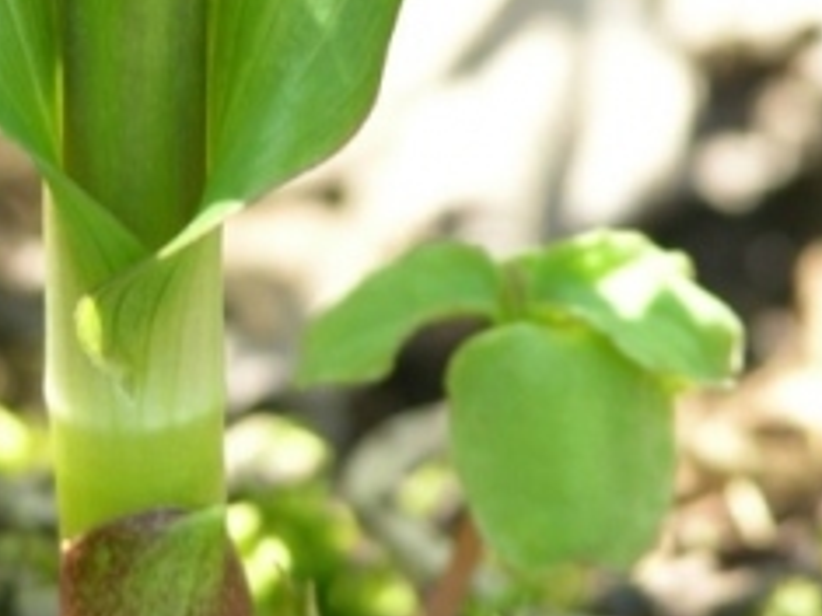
**Question:** Give your best guess for how wide the small green sprout at (547, 383) is. No need to be exact. Say it as you would aloud.
**Answer:** two centimetres

**Question:** Tell me the distance from the camera to the small green sprout at (547, 383). No need to be exact. Say it as you would aloud.
**Answer:** twenty-three centimetres

